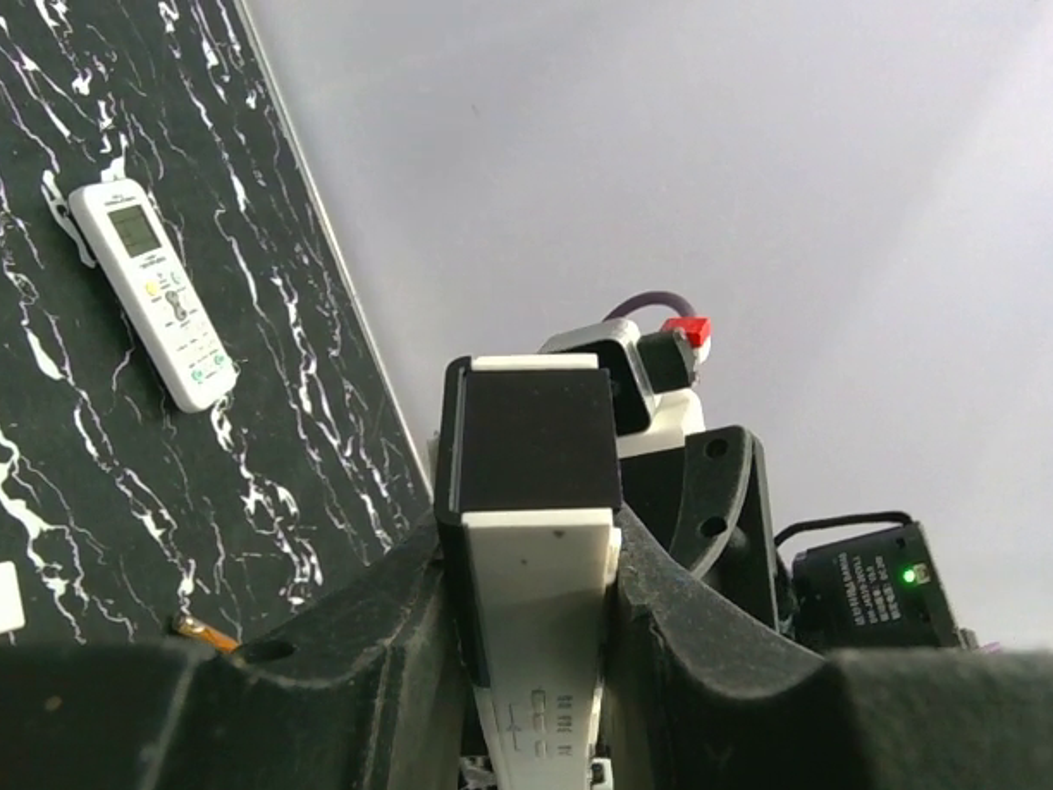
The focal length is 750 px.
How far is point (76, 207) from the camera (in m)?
0.382
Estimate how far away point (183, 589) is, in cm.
40.8
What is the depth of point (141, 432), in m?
0.406
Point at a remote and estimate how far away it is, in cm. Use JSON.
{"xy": [110, 207], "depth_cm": 39.5}
